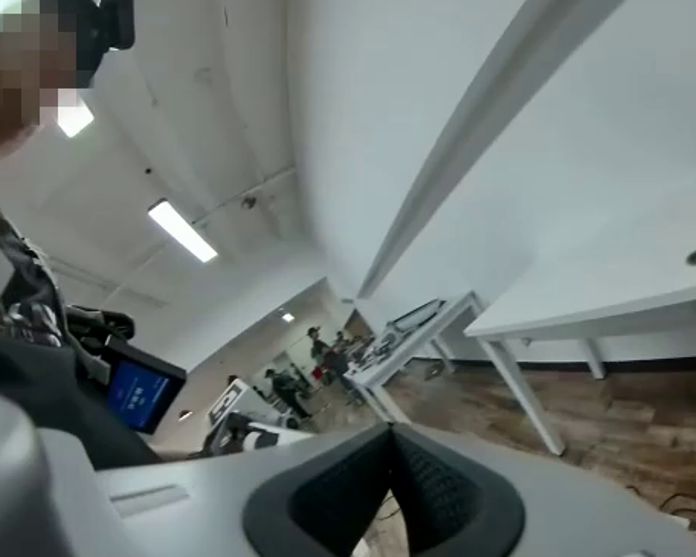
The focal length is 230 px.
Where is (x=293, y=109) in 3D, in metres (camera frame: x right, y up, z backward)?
(-0.535, 1.538, -1.915)

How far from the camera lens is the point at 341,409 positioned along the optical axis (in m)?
3.407

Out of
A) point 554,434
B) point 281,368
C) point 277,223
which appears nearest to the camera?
point 554,434

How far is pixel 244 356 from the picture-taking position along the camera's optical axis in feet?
14.400

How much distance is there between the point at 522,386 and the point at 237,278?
401.1 cm

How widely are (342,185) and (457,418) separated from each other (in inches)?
82.12

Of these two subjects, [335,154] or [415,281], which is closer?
[335,154]

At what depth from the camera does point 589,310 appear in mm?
285

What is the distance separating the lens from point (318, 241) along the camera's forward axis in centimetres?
372.2

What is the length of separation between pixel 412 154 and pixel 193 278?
155.35 inches

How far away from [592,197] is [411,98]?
850 mm

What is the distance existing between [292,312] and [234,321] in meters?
1.341

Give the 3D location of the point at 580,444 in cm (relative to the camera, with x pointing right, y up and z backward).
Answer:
(93.5, -66.8, -48.8)

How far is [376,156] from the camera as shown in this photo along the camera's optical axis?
134.6 cm

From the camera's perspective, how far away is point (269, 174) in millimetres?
2667

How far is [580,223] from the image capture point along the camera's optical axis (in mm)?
611

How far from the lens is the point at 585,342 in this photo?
2.283ft

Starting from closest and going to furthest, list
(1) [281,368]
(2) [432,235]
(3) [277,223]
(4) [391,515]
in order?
(4) [391,515]
(2) [432,235]
(3) [277,223]
(1) [281,368]

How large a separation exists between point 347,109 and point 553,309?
5.043 feet

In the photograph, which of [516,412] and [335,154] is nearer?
[516,412]

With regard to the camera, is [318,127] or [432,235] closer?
[432,235]

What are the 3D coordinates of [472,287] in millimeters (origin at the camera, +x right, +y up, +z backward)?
(835, -46, -1407)

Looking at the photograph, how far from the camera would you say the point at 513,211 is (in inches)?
34.72
